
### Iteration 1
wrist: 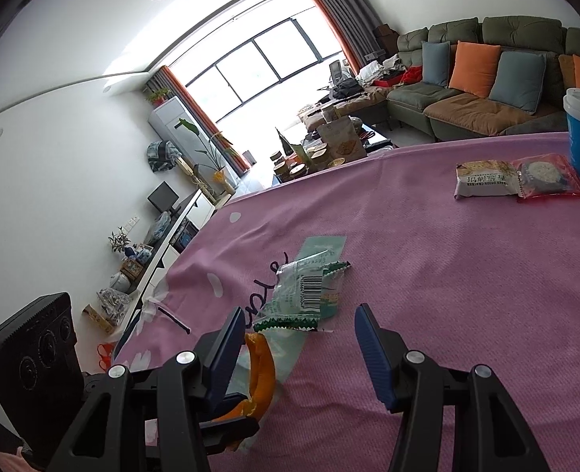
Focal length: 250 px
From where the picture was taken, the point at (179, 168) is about 293 cm away.
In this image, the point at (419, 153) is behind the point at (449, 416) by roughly 15 cm.

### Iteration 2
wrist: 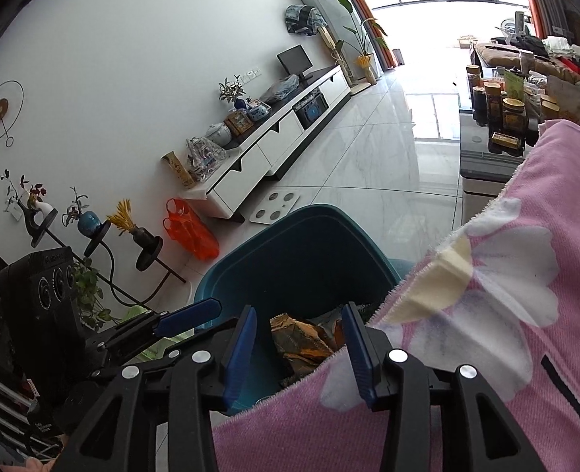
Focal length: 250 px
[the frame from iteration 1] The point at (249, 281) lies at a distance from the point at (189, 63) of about 427 cm.
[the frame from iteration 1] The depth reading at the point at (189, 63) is 299 cm.
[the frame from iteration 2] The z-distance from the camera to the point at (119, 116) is 108 cm.
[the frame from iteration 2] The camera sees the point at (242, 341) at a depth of 9 cm.
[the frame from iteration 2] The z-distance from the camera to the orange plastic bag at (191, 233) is 132 cm.
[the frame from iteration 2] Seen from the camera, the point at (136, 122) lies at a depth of 117 cm.
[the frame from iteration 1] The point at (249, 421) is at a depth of 10 cm.
